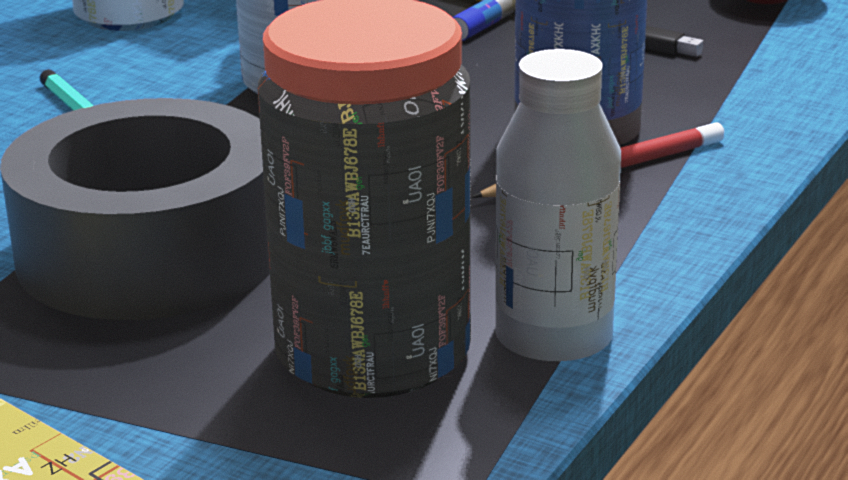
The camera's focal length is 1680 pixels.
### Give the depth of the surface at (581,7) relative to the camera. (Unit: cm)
77.7 centimetres

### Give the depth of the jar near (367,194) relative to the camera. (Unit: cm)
57.7 centimetres

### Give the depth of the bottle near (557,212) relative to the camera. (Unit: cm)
61.3 centimetres

